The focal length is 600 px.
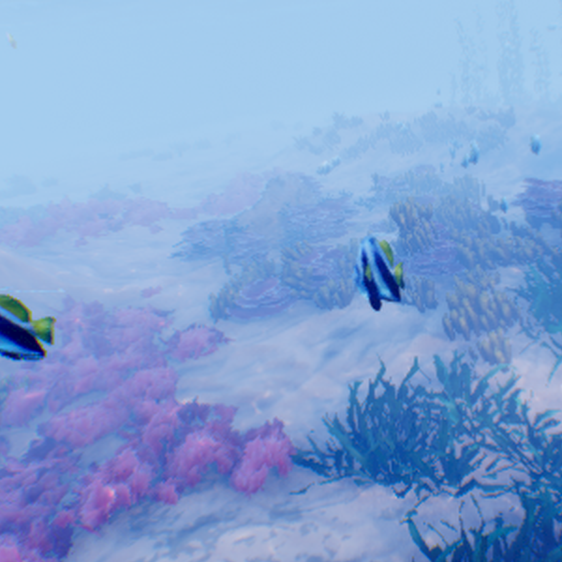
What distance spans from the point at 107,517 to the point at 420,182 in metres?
17.0

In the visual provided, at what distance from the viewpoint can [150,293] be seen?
57.8 feet

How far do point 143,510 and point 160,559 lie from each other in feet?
4.04

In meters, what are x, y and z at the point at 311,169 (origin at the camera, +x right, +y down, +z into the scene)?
(1.84, -5.90, 31.47)

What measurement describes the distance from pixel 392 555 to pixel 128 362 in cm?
801

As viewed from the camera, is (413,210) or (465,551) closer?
(465,551)

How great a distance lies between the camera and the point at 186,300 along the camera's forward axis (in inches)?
671

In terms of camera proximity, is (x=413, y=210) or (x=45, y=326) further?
(x=413, y=210)

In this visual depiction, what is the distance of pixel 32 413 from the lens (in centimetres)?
1314

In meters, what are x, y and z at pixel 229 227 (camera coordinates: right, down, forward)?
(-1.44, -1.75, 19.76)

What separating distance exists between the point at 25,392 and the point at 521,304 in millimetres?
9676

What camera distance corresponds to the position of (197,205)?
1100 inches

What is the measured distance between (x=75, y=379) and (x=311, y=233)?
28.5ft

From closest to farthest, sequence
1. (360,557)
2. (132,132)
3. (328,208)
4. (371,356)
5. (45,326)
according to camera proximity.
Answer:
1. (45,326)
2. (360,557)
3. (371,356)
4. (328,208)
5. (132,132)

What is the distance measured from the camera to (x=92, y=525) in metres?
8.19

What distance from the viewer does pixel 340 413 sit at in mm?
10493

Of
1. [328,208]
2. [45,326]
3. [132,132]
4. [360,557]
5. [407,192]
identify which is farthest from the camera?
[132,132]

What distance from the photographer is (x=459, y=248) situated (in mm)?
13459

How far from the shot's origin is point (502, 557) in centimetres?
657

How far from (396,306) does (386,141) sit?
62.9 feet

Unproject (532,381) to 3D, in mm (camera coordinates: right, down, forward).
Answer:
(4317, 1714, 9672)

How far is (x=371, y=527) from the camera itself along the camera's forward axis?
7527 millimetres
